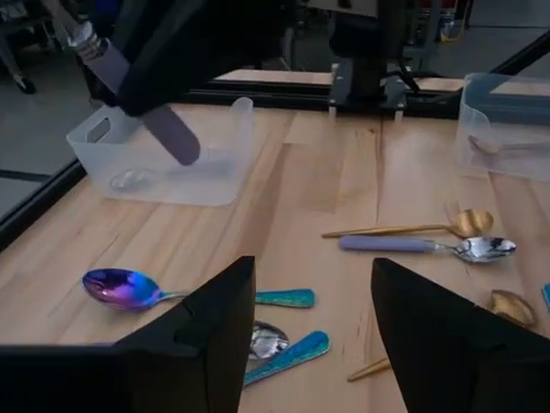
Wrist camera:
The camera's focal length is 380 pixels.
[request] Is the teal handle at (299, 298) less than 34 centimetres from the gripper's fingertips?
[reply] yep
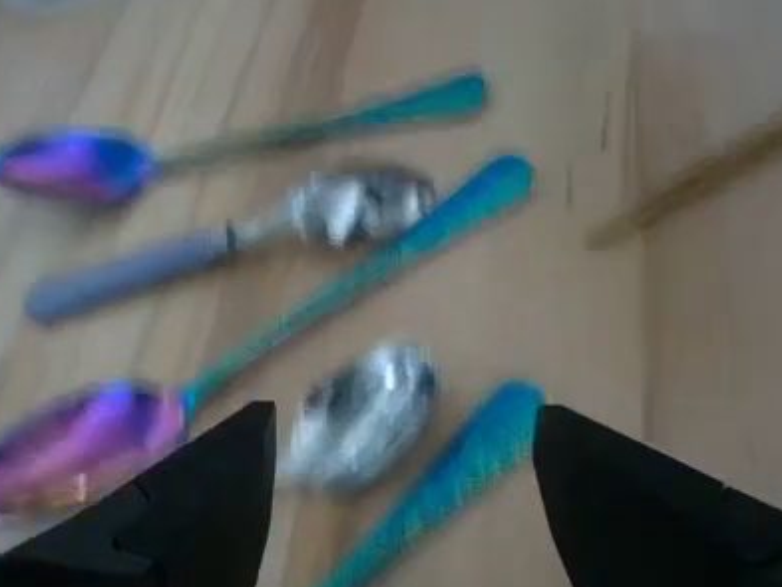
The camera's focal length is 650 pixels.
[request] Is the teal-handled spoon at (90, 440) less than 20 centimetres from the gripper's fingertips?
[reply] yep
